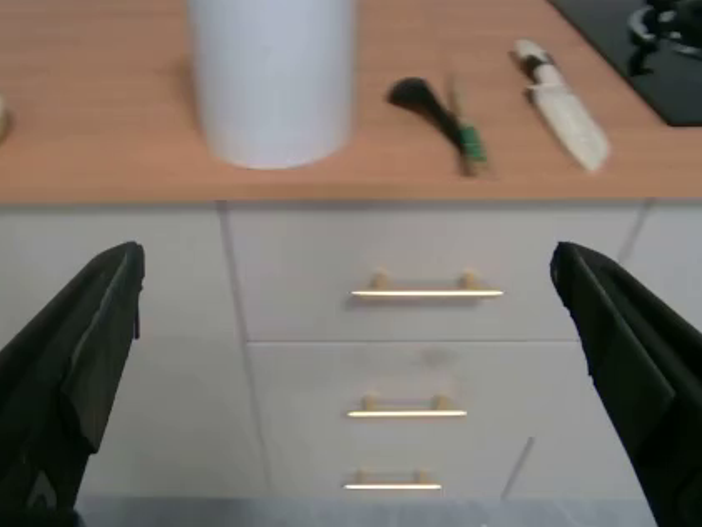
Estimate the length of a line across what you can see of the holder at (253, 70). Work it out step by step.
Actual size ≈ 12.8 cm
Opposite edges: (194, 70), (354, 70)
Apparent size = 354 - 194 = 160 px
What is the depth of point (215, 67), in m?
0.410
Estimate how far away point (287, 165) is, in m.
0.453
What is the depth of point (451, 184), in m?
0.445
